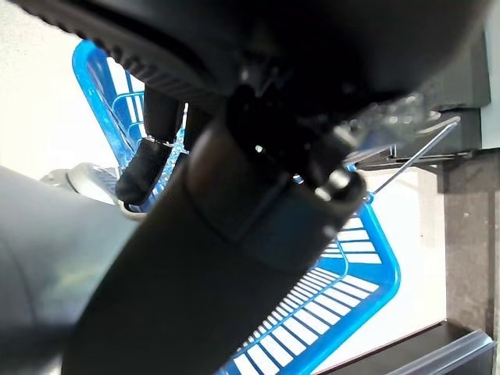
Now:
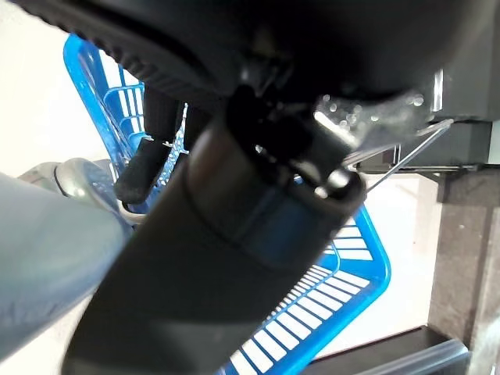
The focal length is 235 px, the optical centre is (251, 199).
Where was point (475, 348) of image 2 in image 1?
[498, 338]
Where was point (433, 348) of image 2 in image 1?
[456, 341]
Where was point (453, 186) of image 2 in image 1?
[452, 176]
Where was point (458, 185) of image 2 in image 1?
[456, 174]
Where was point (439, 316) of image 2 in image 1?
[457, 309]
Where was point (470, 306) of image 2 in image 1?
[487, 294]
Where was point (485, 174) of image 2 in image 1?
[481, 161]
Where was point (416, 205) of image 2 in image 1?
[418, 197]
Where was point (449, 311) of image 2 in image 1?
[467, 302]
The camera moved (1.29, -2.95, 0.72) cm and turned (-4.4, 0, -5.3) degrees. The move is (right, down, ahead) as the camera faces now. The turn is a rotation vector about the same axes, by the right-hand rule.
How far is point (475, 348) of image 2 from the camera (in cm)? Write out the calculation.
In image 1: (498, 338)
Lens distortion: too large to triangulate
Depth by eye ≈ 68.5 cm
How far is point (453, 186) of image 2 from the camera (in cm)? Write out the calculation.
In image 1: (452, 176)
Lens distortion: small
Corrected for the turn = (452, 176) rotated by (4.4, 0, 5.3) degrees = (456, 177)
Shift in y = 177 − 186 = -9 px, too small to triangulate
Depth by eye ≈ 71.4 cm
